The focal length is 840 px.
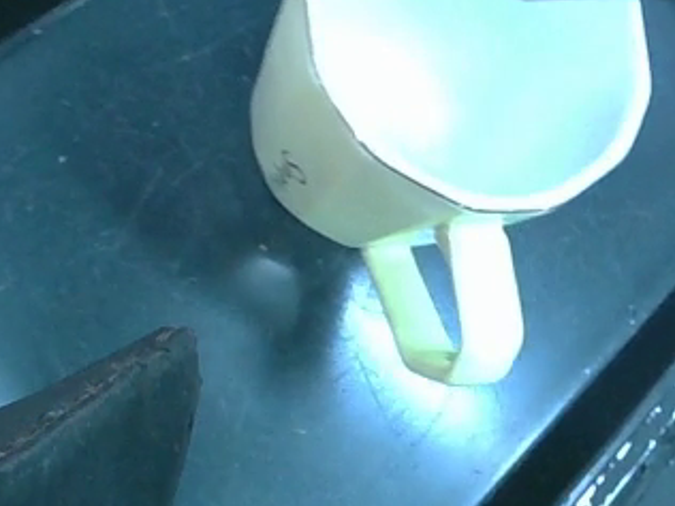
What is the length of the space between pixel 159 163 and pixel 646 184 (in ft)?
0.599

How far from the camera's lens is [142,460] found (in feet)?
0.419

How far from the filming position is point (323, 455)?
0.270 metres

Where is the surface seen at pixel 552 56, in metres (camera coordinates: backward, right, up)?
(-0.203, 0.054, 0.049)

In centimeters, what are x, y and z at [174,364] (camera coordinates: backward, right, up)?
(-14.1, -2.6, -1.8)

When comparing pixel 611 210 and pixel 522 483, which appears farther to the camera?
pixel 611 210

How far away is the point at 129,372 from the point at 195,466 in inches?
5.73

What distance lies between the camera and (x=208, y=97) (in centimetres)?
27.6

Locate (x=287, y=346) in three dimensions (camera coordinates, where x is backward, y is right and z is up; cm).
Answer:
(-27.2, -1.5, -3.0)

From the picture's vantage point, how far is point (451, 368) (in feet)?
0.657

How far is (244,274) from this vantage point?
0.272 m

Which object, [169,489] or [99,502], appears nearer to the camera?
[99,502]

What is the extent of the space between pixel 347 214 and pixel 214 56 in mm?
98

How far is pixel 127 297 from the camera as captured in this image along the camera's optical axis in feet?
0.859

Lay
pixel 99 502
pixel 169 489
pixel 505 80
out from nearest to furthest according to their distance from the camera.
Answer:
1. pixel 99 502
2. pixel 169 489
3. pixel 505 80

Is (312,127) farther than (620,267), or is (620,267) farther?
(620,267)

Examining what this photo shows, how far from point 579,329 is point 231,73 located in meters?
0.153

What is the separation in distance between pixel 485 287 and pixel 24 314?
0.462 ft

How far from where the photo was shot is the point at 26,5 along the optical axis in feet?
0.847

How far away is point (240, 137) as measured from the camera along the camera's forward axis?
277 millimetres

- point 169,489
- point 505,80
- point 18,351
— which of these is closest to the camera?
point 169,489

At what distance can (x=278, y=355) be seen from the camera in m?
0.271

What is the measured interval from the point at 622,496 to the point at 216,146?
0.191 m
